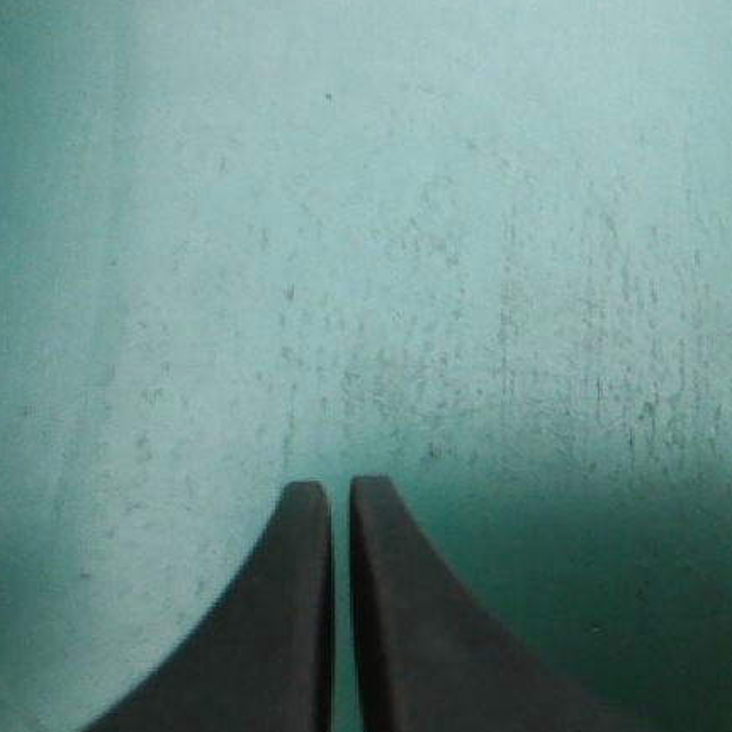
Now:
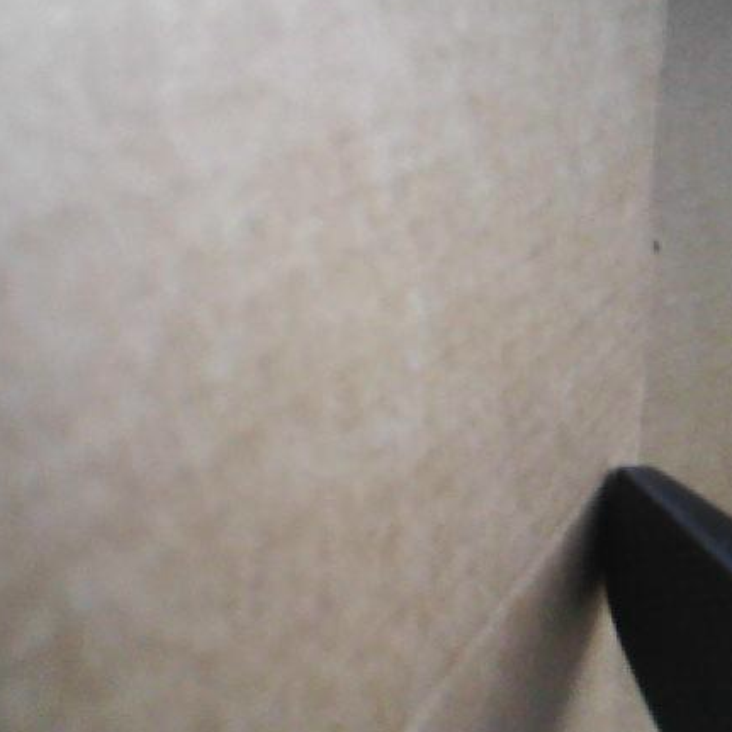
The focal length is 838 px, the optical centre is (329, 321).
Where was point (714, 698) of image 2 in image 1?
on the gripper
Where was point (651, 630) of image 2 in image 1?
on the gripper
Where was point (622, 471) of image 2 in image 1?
on the gripper
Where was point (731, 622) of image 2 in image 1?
on the gripper
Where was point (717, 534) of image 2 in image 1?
on the gripper
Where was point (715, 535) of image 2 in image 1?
on the gripper
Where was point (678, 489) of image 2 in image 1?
on the gripper
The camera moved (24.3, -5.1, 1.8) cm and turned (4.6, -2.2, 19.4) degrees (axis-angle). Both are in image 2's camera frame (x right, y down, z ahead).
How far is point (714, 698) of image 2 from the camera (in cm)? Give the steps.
Same point in image 1: it moves with the camera, so can't triangulate
Depth by eye ≈ 9.2 cm
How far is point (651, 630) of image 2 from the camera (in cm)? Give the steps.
Same point in image 1: it moves with the camera, so can't triangulate
Depth by eye ≈ 10.6 cm
